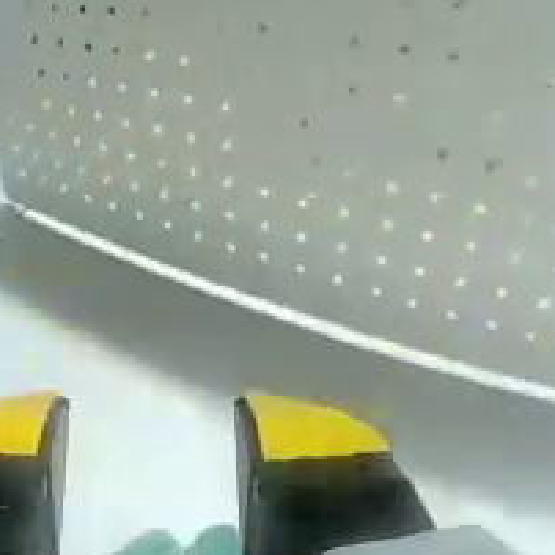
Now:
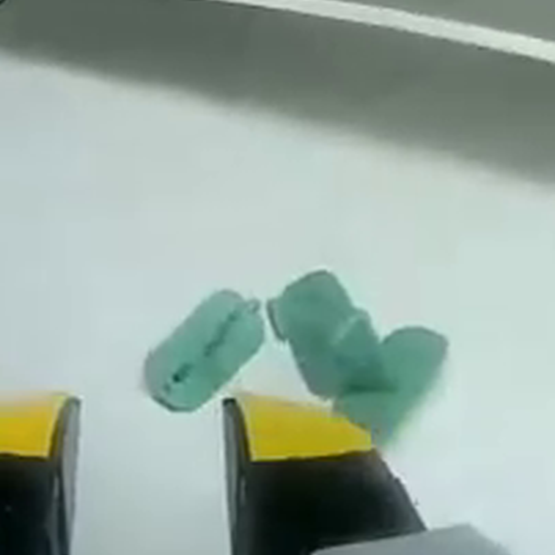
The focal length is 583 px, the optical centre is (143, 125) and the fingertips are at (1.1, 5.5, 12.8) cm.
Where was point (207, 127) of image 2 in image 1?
[159, 400]
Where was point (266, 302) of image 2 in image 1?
[185, 543]
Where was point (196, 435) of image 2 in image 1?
out of view
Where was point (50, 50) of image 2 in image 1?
[36, 294]
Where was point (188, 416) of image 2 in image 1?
out of view
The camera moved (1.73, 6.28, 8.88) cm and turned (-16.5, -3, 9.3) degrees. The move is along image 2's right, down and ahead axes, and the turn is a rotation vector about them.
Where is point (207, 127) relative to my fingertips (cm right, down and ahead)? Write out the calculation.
Match in image 1: (159, 400)
Lens distortion: too large to triangulate
Depth ≈ 27.2 cm
Right of the camera = (x - centre x) * depth / focal length = (207 - 143) * 27.2 / 583 = 3.0 cm
Down from the camera = (y - centre y) * depth / focal length = (127 - 125) * 27.2 / 583 = 0.1 cm
From the fingertips = (right, down, depth) - fingertips = (3.0, 0.1, 27.2) - (1.1, 5.5, 12.8) = (1.9, -5.4, 14.4) cm
Between the fingers? no
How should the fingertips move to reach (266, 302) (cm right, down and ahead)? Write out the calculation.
Match in image 1: (185, 543)
Lens distortion: too large to triangulate
Depth ≈ 19.9 cm
Right of the camera ≈ 4.4 cm
Down from the camera ≈ 6.3 cm
From the fingertips = (right, down, depth) - fingertips = (4.4, 6.3, 19.9) - (1.1, 5.5, 12.8) = (3.3, 0.8, 7.1) cm
Between the fingers? no
